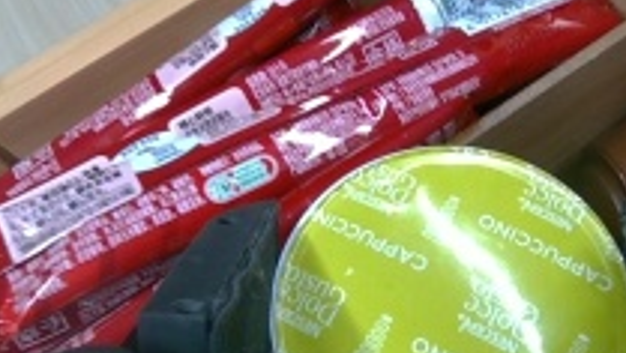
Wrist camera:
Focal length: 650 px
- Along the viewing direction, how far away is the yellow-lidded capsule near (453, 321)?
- 8.2 cm
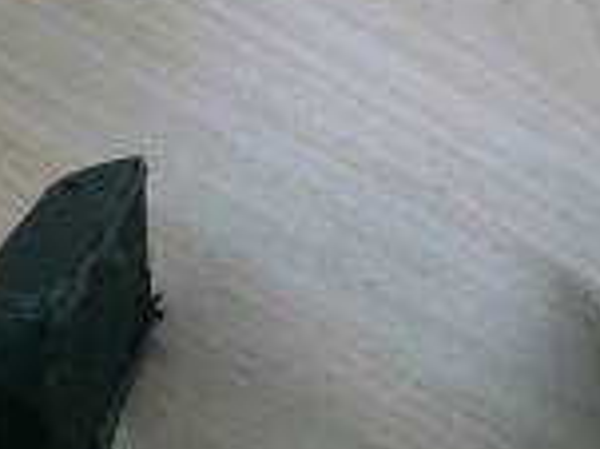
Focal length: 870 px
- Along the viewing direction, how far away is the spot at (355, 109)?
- 12.3 cm
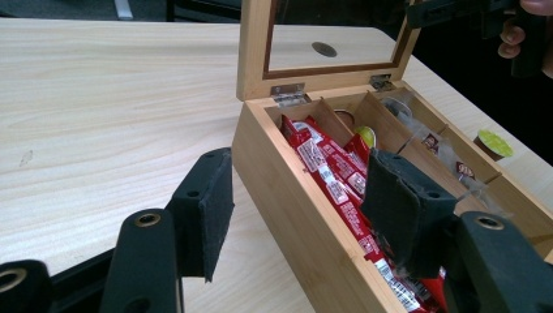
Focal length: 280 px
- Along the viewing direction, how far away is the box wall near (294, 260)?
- 22.5 cm
